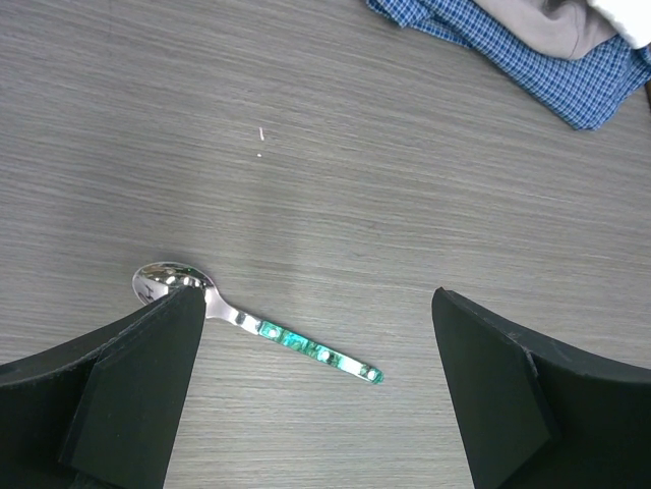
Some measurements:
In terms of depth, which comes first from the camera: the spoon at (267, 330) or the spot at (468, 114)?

the spoon at (267, 330)

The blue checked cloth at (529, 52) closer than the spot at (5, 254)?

no

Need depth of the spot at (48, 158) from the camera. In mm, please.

283 millimetres

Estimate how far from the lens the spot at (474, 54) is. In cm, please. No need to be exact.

38 centimetres

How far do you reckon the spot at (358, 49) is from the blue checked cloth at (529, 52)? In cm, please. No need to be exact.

16 centimetres

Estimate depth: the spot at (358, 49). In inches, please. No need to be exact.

14 inches

